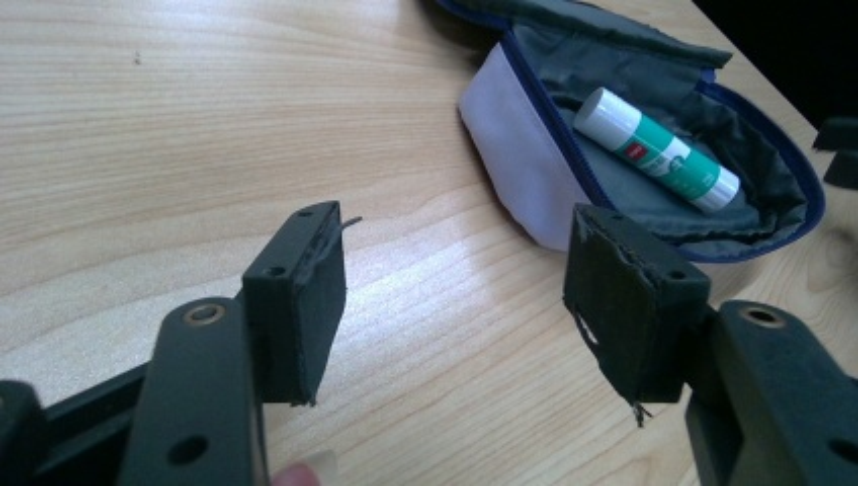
[request] Say the depth of the glue stick.
(A) 115 mm (B) 233 mm (C) 28 mm (D) 57 mm
[reply] (B) 233 mm
[request] The glue stick: how wide?
(A) 12 mm (B) 25 mm
[reply] (B) 25 mm
[request] So how long's the glue stick?
(A) 49 mm (B) 24 mm (C) 99 mm (D) 201 mm
[reply] (C) 99 mm
[request] Tell me how far into the scene the pouch sits, measured from the camera.
(A) 132 mm (B) 252 mm
[reply] (B) 252 mm
[request] The pouch near (x=573, y=49) from the glue stick near (x=612, y=122), distance?
(A) 83 mm (B) 53 mm (C) 130 mm (D) 33 mm
[reply] (B) 53 mm
